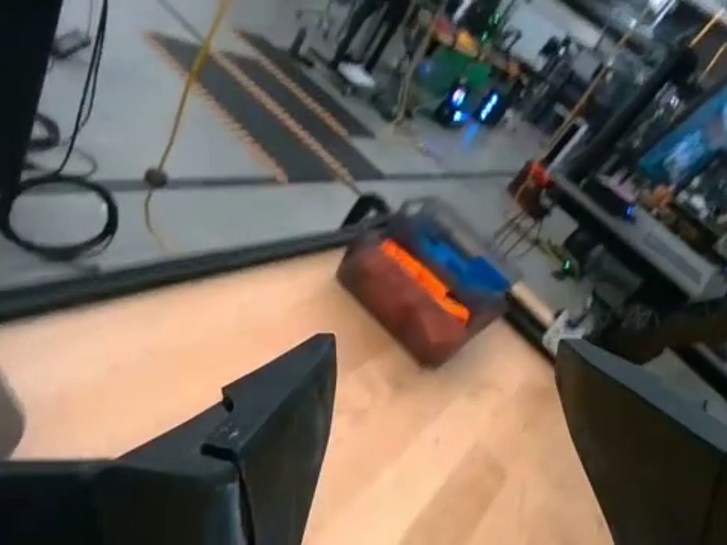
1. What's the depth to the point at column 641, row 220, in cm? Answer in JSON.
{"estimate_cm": 131.6}
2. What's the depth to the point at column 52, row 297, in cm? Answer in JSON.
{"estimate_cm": 38.6}
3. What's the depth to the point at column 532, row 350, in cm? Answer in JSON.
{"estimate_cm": 75.2}
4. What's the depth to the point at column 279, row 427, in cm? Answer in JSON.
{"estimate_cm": 7.5}
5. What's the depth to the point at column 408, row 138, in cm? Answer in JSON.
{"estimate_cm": 425.6}
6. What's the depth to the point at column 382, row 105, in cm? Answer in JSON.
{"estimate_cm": 441.3}
